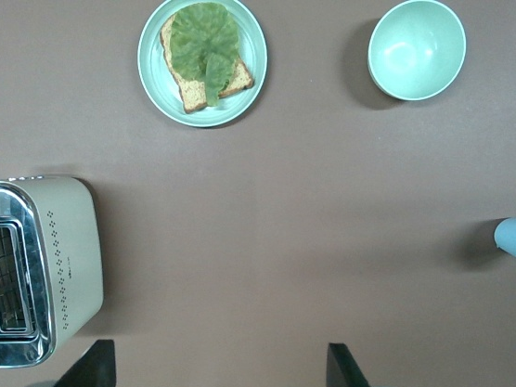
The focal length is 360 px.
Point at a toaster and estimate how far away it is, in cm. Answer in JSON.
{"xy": [30, 226], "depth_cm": 44.6}
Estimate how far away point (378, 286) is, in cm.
62.2
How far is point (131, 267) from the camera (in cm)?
63.6
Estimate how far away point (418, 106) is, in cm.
56.7
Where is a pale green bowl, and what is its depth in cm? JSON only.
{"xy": [418, 44], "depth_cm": 54.2}
